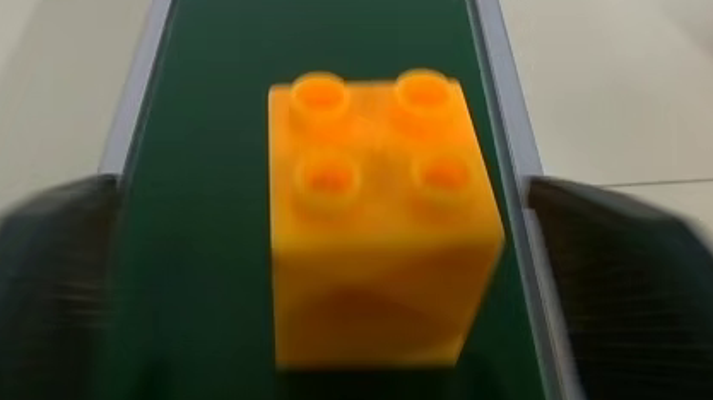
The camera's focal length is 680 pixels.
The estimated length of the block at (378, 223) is 0.04 m.
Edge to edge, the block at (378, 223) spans 0.03 m.
